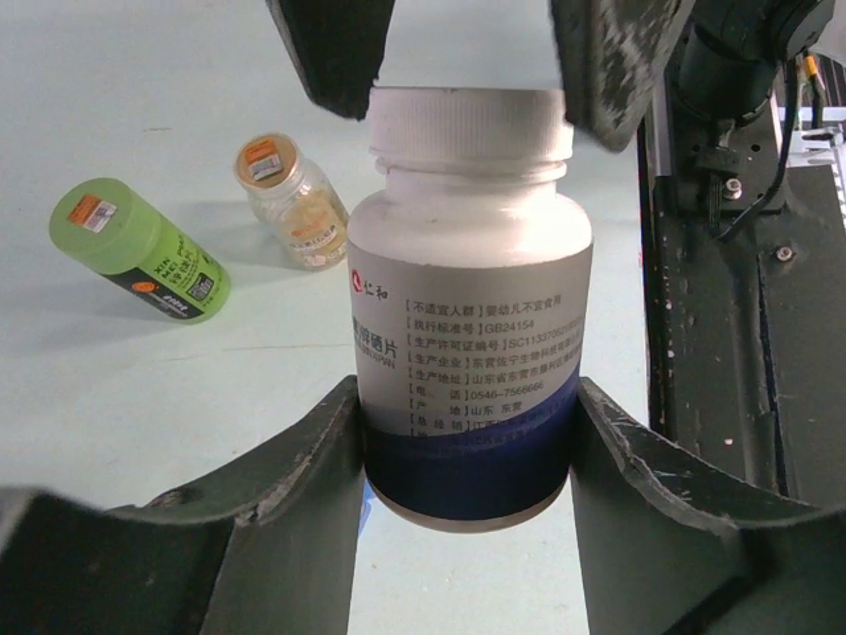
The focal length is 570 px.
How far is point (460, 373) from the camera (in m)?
0.104
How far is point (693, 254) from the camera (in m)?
0.374
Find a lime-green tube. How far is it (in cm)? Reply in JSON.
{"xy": [109, 230], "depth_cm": 30.7}
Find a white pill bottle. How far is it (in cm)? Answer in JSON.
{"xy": [471, 241], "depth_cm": 9.7}
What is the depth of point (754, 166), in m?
0.385
